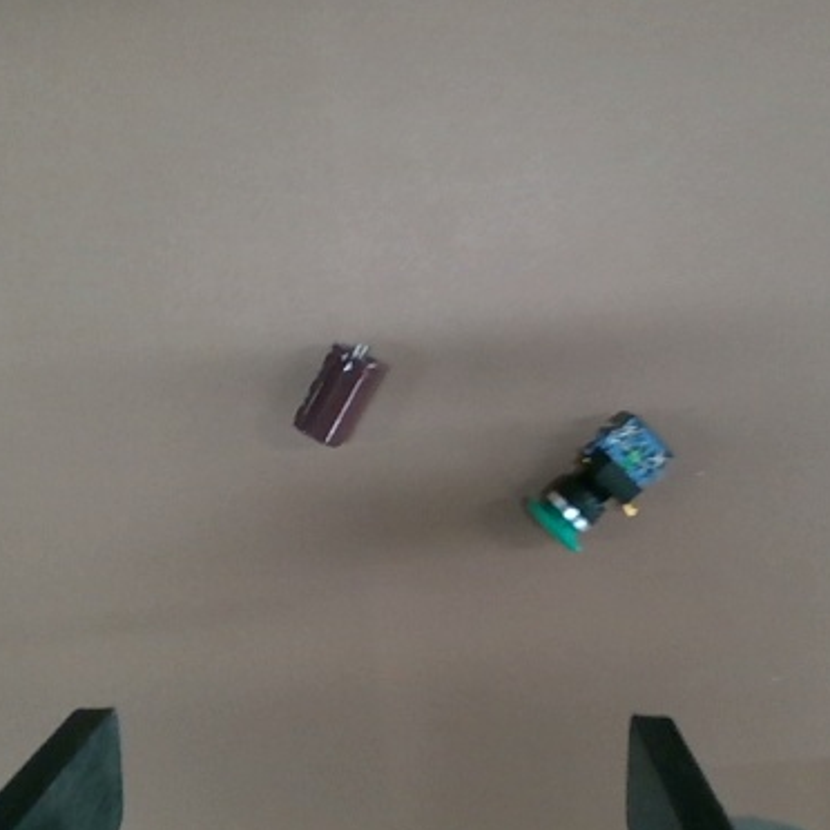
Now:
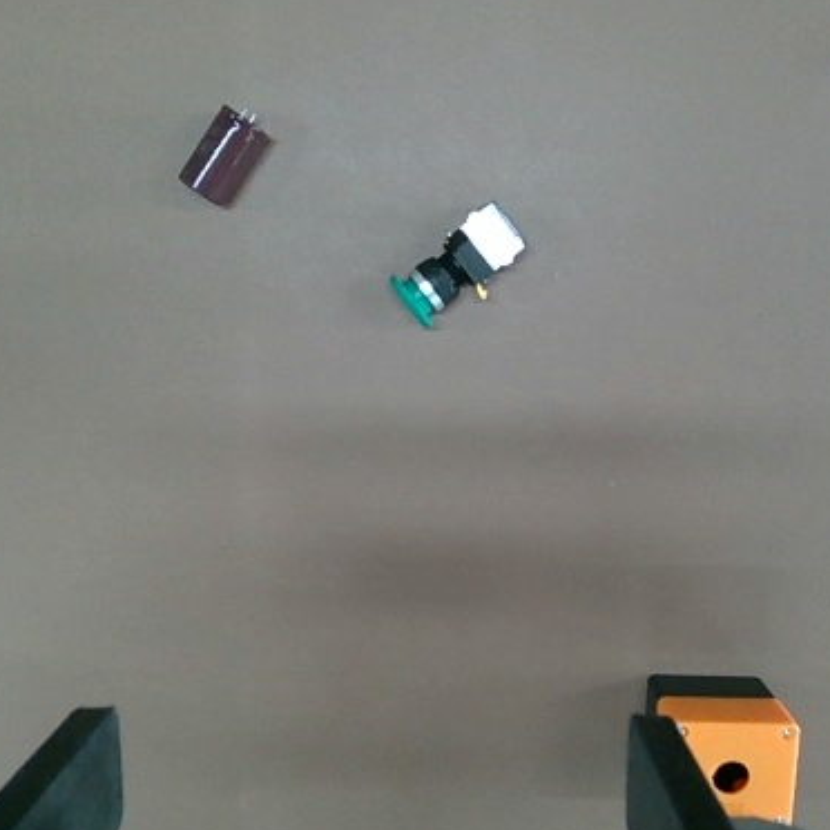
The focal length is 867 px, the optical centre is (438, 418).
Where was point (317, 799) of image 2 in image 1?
out of view
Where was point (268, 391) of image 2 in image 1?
[403, 626]
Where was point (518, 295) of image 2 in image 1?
[659, 499]
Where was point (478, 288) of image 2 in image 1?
[625, 507]
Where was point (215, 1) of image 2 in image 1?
[308, 231]
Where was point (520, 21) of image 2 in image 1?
[636, 217]
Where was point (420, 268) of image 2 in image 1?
[559, 490]
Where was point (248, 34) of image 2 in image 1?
[347, 262]
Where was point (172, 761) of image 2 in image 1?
out of view
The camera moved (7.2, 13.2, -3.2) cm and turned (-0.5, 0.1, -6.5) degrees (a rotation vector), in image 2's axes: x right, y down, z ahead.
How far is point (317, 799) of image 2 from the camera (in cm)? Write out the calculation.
Match in image 1: out of view, so can't triangulate
Depth ~ 58.7 cm
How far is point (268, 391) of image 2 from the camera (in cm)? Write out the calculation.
Match in image 1: (403, 626)
Lens distortion: small
Without the rotation = (403, 626) rotated by (0.5, -0.1, 6.5) degrees = (379, 613)
Disparity in y = 613 - 391 = 222 px
Pixels from centre = 613 - 418 = 195 px
Depth = (focal length * move down - pixels from centre * move ahead) / disparity = (867 * 13.2 - 195 * (-3.2)) / 222 = (11444.4 - (-624)) / 222 = 12068.4 / 222 = 54.4 cm
